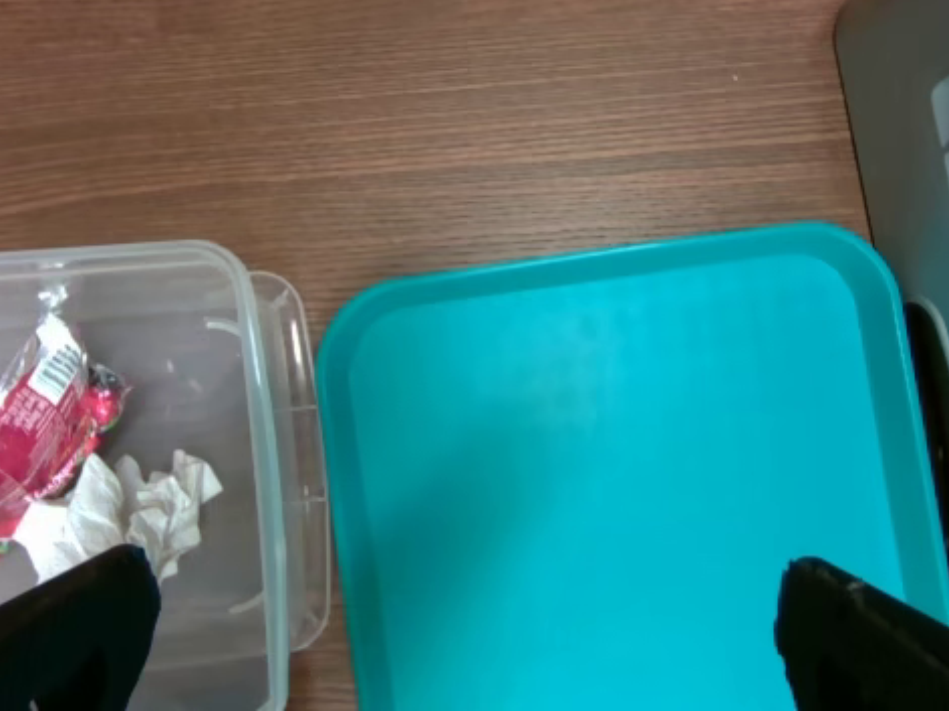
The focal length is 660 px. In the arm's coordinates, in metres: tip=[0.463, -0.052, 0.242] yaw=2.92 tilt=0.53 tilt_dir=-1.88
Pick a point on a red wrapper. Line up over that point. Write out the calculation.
Red wrapper: pixel (21, 440)
Spot straight below the gripper: (442, 449)
Offset right in the picture: about -0.194 m
Offset up in the picture: about 0.005 m
Picture right, in the arm's axes = (cos(yaw), sin(yaw)) = (cos(2.92), sin(2.92)) = (-0.976, 0.220)
Picture up, in the arm's axes = (-sin(yaw), cos(yaw)) = (-0.220, -0.976)
Move = offset right * picture right + offset up * picture up = -0.194 * (-0.976, 0.220) + 0.005 * (-0.220, -0.976) = (0.188, -0.048) m
New position = tip + move = (0.463, -0.052) + (0.188, -0.048) = (0.651, -0.100) m
Distance to move = sqrt(0.188^2 + (-0.048)^2) = 0.194 m
Lined up before the move (within 0.02 m)? 0.194 >= 0.02, so no
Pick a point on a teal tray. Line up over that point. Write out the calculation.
Teal tray: pixel (621, 415)
Spot straight below the gripper: (442, 449)
Offset right in the picture: about 0.093 m
Offset up in the picture: about 0.018 m
Picture right, in the arm's axes = (cos(yaw), sin(yaw)) = (cos(2.92), sin(2.92)) = (-0.976, 0.220)
Picture up, in the arm's axes = (-sin(yaw), cos(yaw)) = (-0.220, -0.976)
Move = offset right * picture right + offset up * picture up = 0.093 * (-0.976, 0.220) + 0.018 * (-0.220, -0.976) = (-0.095, 0.003) m
New position = tip + move = (0.463, -0.052) + (-0.095, 0.003) = (0.368, -0.049) m
Distance to move = sqrt((-0.095)^2 + 0.003^2) = 0.095 m
Lined up before the move (within 0.02 m)? 0.095 >= 0.02, so no
